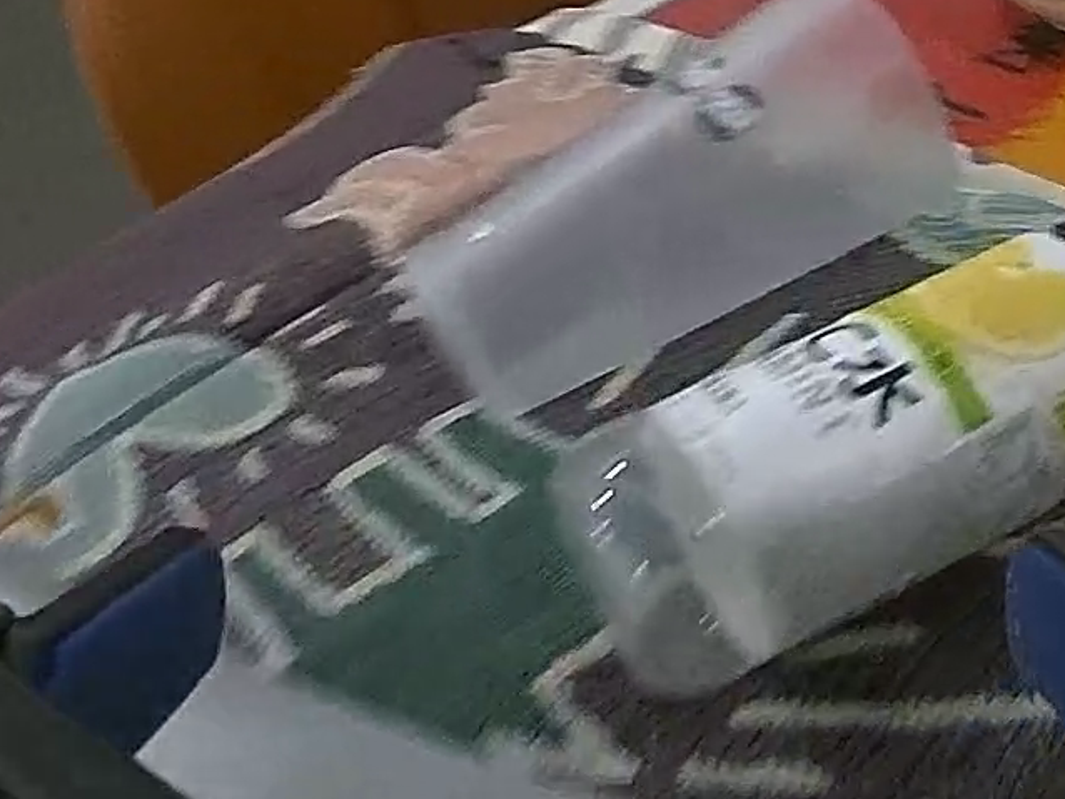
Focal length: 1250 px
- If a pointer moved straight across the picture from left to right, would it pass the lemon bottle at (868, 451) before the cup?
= no
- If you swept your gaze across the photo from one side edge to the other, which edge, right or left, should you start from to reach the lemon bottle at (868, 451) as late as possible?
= left
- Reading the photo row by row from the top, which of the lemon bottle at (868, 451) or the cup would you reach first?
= the cup
